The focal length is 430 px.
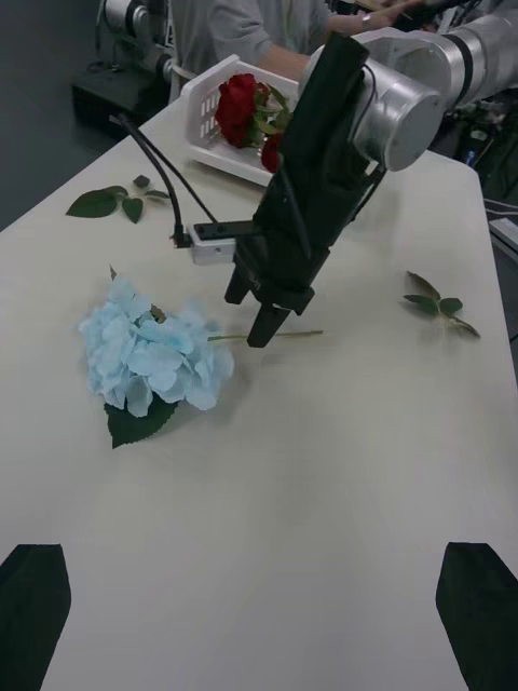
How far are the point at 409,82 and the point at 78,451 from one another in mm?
423

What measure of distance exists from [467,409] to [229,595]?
0.367 m

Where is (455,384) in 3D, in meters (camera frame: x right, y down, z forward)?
(0.263, 0.052, 0.556)

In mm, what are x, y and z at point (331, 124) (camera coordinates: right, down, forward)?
(61, -180, 342)

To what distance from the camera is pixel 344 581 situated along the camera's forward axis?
0.371 meters

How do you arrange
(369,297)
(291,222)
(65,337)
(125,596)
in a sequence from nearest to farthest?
(125,596) → (291,222) → (65,337) → (369,297)

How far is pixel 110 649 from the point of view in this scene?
0.306m

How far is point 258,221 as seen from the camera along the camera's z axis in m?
0.415

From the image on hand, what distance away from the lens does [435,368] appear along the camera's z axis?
0.567m

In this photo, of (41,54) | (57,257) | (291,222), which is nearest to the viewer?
(291,222)

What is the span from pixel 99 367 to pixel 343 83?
32.0cm

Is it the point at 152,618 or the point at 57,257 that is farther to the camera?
the point at 57,257

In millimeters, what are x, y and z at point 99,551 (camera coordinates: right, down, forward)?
(-129, 169, 345)

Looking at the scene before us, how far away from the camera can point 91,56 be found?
2.780 metres

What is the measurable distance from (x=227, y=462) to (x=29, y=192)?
1.845 meters

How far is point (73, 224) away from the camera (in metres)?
0.593

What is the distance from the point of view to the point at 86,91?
213.9cm

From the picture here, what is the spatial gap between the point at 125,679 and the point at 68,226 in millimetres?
526

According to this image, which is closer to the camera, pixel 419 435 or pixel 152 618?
pixel 152 618

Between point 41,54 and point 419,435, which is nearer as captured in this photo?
point 419,435

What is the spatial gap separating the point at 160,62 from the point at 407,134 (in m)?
2.331

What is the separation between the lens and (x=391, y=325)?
60.3 cm

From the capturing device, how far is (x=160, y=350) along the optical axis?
388 millimetres
